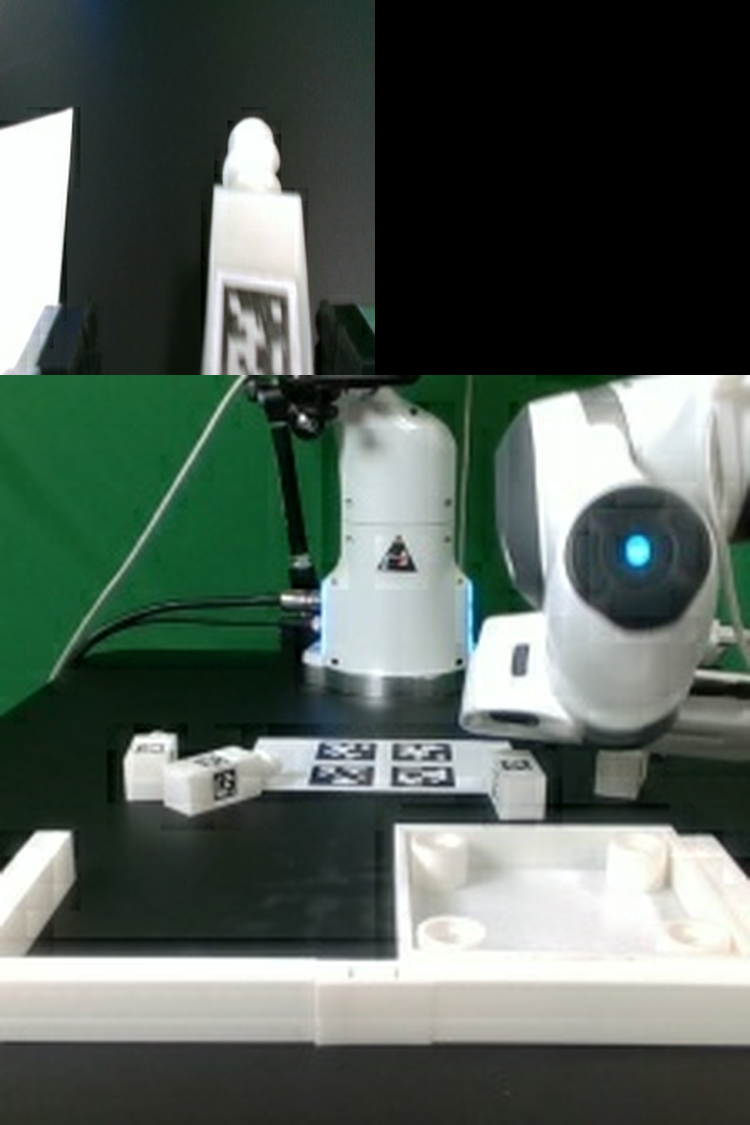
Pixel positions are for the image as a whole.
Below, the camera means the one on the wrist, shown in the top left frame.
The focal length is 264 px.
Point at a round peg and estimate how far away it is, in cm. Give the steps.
Location: (251, 154)
Edges: (226, 154), (278, 154)
Size in pixels = 278 - 226 = 52 px
Actual size ≈ 2.1 cm
Depth = focal length × actual size / size in pixels = 264 × 2.1 / 52 = 10.7 cm
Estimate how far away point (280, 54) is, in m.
0.16
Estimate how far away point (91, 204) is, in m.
0.13
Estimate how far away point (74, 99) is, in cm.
16.0
